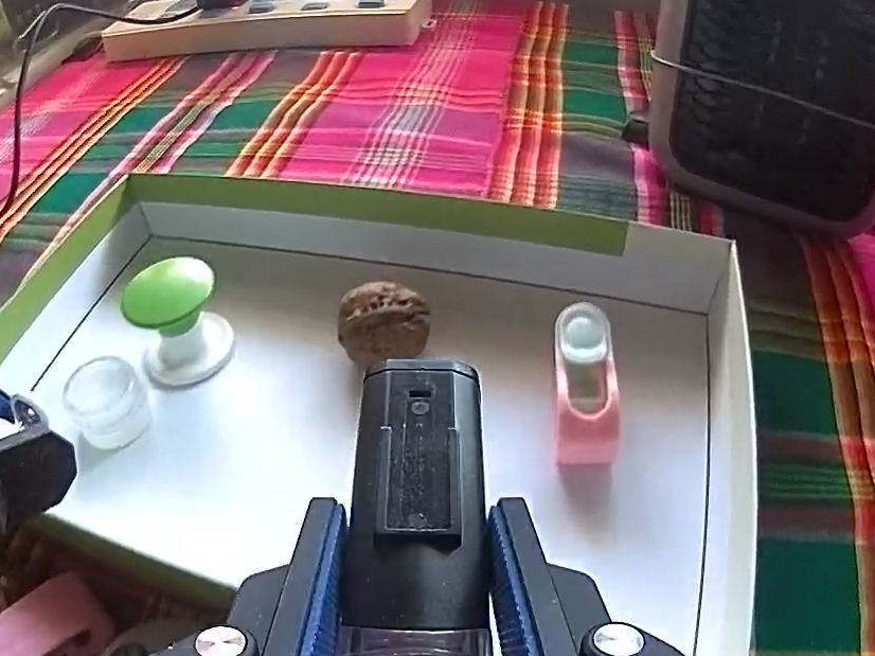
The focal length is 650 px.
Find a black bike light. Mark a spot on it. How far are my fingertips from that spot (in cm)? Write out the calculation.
Where the fingertips would meet: at (414, 534), depth ≈ 12.9 cm
Black bike light: at (416, 568), depth ≈ 10.5 cm
Ahead = object depth - fingertip depth = 10.5 - 12.9 = -2.4 cm
Right of the fingertips ≈ 0.0 cm
Down from the fingertips ≈ -0.1 cm
Total distance = √(ahead² + right² + down²) = √((-2.4)² + 0.0² + (-0.1)²) = 2.4 cm
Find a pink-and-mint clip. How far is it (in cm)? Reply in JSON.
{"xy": [587, 391], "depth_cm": 18.3}
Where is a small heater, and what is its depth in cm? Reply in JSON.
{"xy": [793, 32], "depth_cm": 19.5}
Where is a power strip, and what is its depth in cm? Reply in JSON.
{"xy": [381, 13], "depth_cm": 38.6}
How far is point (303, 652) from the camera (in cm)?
7.9
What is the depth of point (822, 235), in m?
0.24
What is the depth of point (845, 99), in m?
0.20
